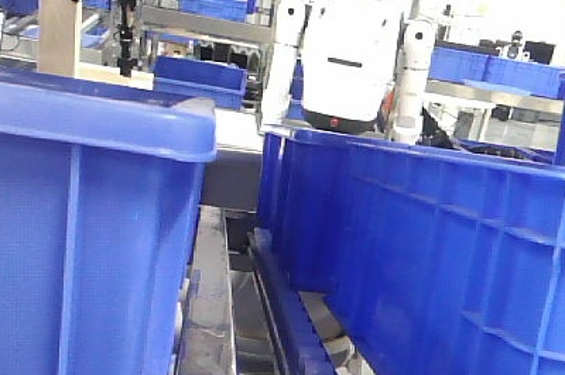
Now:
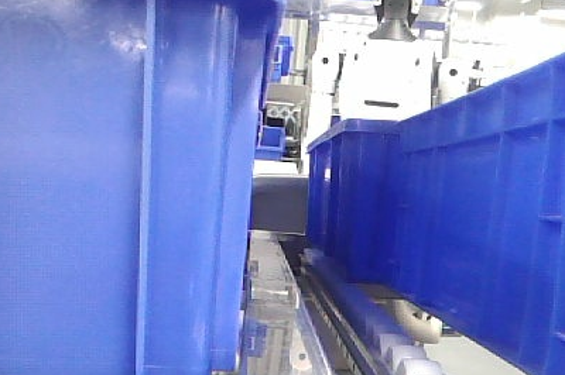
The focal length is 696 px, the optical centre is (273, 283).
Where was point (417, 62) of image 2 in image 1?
[384, 23]
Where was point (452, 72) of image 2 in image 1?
[418, 36]
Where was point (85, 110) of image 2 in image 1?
[5, 252]
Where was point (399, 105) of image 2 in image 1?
[362, 65]
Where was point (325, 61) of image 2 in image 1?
[291, 12]
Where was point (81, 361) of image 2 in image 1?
out of view
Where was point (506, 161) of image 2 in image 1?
[439, 236]
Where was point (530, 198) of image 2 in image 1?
[456, 284]
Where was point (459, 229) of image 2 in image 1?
[394, 278]
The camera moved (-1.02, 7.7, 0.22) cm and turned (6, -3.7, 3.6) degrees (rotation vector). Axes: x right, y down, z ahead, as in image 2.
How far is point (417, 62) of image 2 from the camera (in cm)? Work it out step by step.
Same point in image 1: (384, 23)
Lens distortion: small
Corrected for the turn = (384, 23) rotated by (-6, 3.7, -3.6) degrees = (412, 93)
Parallax in y = 93 − 62 = 31 px
Pixels from centre = 93 − 283 = -190 px
Depth = (focal length × move down − pixels from centre × move ahead) / parallax = (696 × 7.7 − (-190) × 0.22) / 31 = (5359.2 − (-41.8)) / 31 = 5401 / 31 = 174.2 cm
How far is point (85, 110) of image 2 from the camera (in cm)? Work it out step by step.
Same point in image 1: (5, 252)
Lens distortion: small
Corrected for the turn = (5, 252) rotated by (-6, 3.7, -3.6) degrees = (56, 340)
Parallax in y = 340 − 110 = 230 px
Pixels from centre = 340 − 283 = 57 px
Depth = (focal length × move down − pixels from centre × move ahead) / parallax = (696 × 7.7 − 57 × 0.22) / 230 = (5359.2 − 12.54) / 230 = 5346.66 / 230 = 23.2 cm
